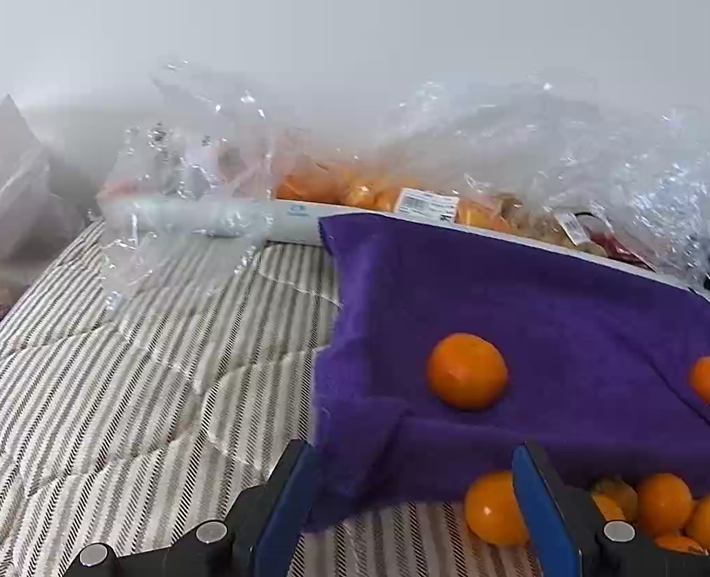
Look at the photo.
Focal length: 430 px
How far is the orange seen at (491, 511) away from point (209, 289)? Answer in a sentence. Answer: It's about 8.8 in.
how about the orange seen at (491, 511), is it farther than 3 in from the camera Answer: yes
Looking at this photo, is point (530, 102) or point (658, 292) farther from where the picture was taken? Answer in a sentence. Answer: Point (530, 102) is farther.
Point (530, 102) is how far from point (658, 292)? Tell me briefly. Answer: 9.9 in or so.
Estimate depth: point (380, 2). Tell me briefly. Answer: Around 15.0 in.
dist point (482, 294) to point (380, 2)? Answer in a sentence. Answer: My estimate is 13.1 in.
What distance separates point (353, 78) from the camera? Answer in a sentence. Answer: I'd say 16.5 in.
